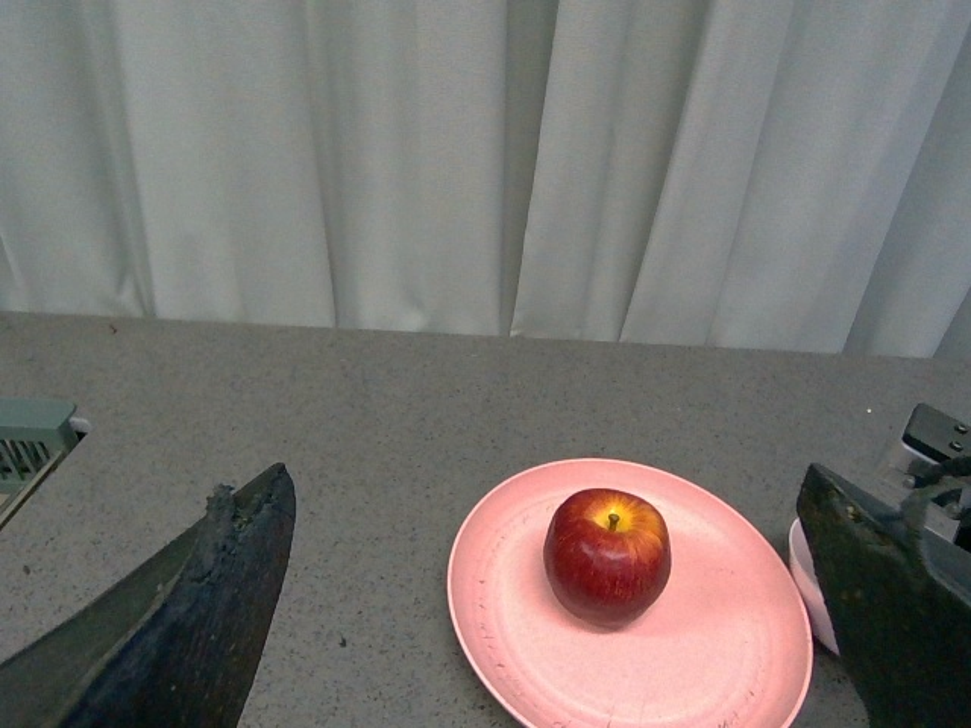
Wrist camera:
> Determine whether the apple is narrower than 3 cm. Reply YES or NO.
NO
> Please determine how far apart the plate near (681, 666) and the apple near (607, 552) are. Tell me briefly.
9.3 cm
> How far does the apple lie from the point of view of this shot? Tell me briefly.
Its depth is about 35.0 cm.
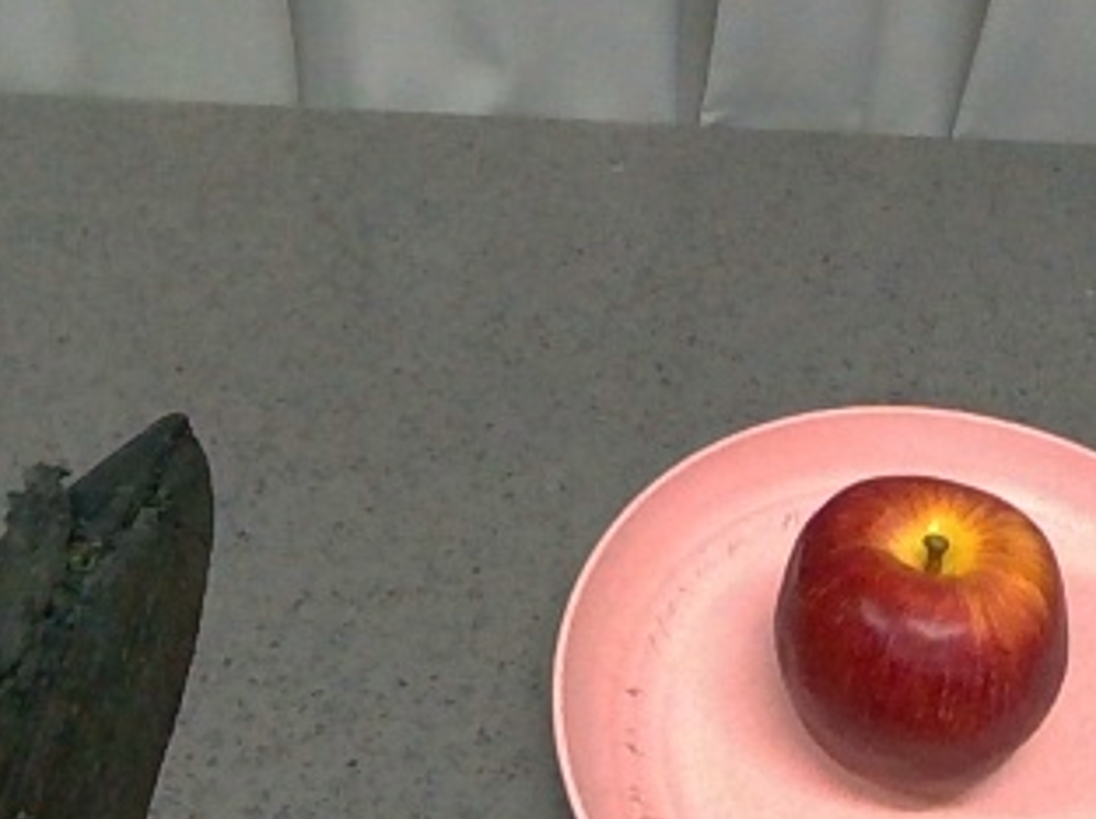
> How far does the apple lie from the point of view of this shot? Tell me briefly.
Its depth is about 34.9 cm.
